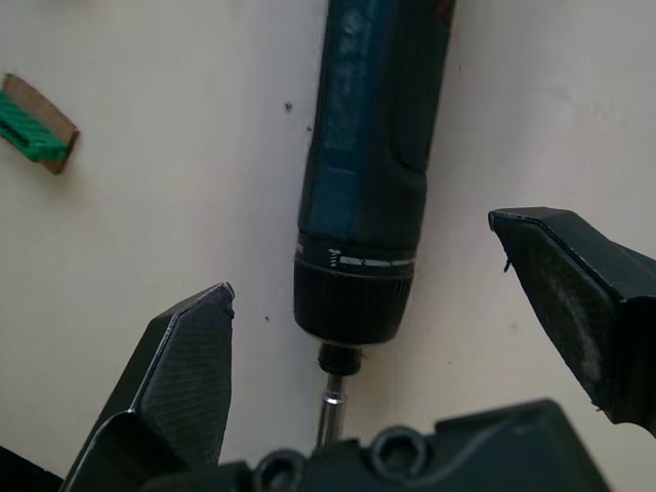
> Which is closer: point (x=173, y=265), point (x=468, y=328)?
point (x=468, y=328)
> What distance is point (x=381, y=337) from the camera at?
~123 millimeters
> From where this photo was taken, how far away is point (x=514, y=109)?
~123 millimeters
